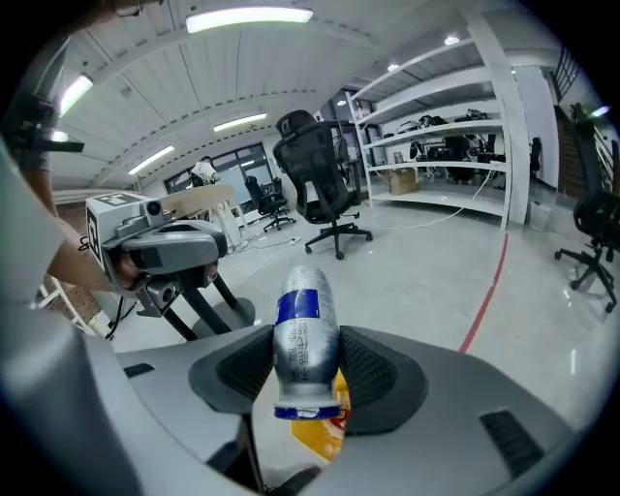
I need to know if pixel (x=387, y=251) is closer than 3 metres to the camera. yes
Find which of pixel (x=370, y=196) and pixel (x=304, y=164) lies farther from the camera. pixel (x=370, y=196)
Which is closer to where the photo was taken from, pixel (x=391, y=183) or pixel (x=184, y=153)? pixel (x=391, y=183)
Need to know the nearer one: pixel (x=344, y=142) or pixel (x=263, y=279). pixel (x=263, y=279)
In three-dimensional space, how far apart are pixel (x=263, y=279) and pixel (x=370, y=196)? 2.30 metres
